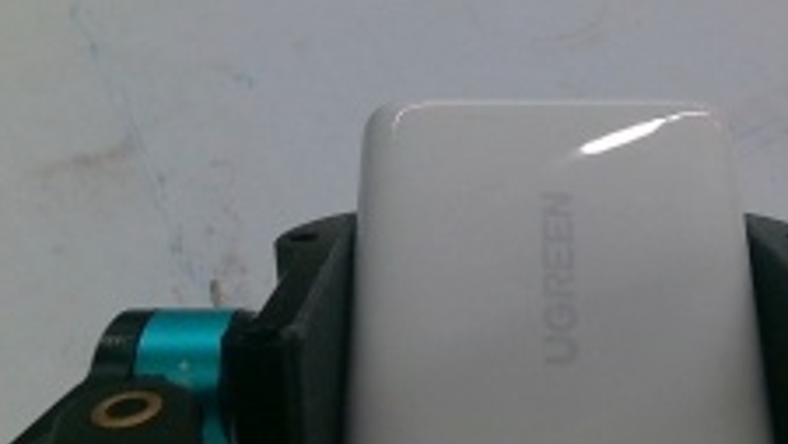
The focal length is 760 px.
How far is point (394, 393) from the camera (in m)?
0.091
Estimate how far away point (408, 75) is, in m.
0.235
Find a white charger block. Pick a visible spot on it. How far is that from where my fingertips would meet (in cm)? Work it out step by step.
Where the fingertips would meet: at (541, 316), depth ≈ 11.4 cm
White charger block: at (555, 386), depth ≈ 9.0 cm
Ahead = object depth − fingertip depth = 9.0 − 11.4 = -2.4 cm
Right of the fingertips ≈ 0.0 cm
Down from the fingertips ≈ 0.7 cm
Straight-line distance = √(ahead² + right² + down²) = √((-2.4)² + 0.0² + 0.7²) = 2.5 cm
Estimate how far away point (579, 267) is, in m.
0.096
